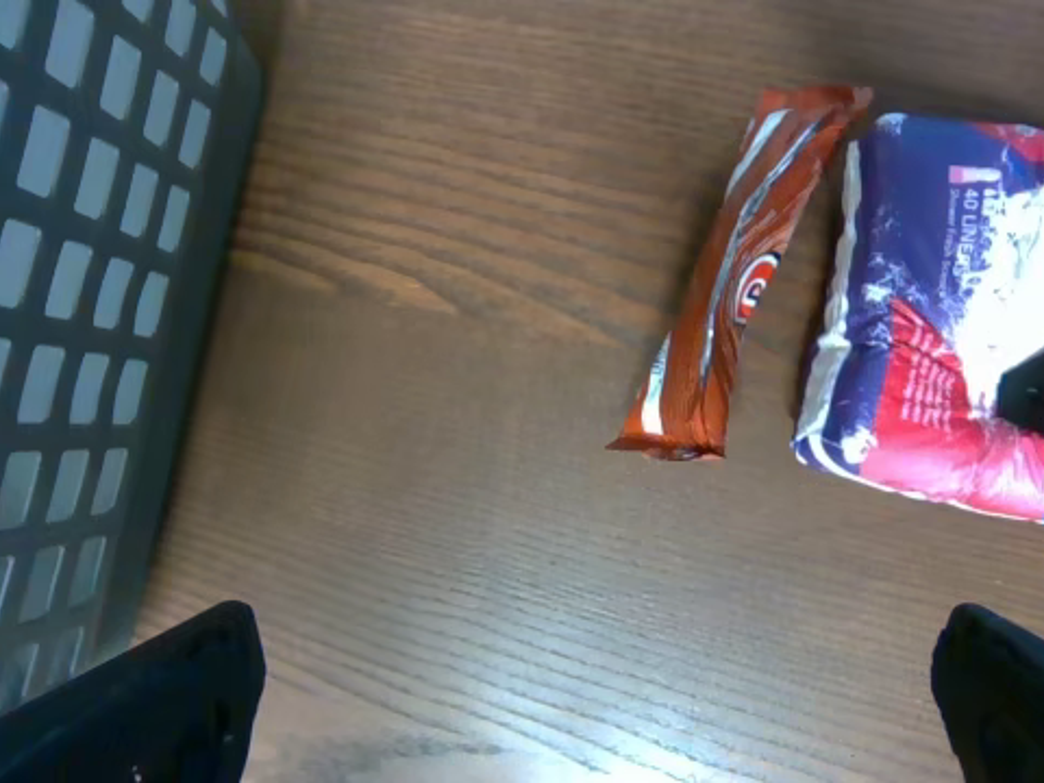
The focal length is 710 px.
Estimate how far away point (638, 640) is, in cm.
30.6
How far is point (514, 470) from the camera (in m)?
0.319
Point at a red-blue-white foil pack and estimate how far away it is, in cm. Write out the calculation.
Pixel: (1016, 225)
Opposite edges: (971, 508), (1042, 132)
Size in the image = sqrt((1042 - 971)**2 + (508 - 132)**2) = 383 px
Actual size ~ 13.7 cm
Distance = focal length * actual size / size in the image = 710 * 13.7 / 383 = 25.4 cm
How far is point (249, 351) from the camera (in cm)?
34.0
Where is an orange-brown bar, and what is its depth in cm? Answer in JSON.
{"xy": [673, 427], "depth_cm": 26.8}
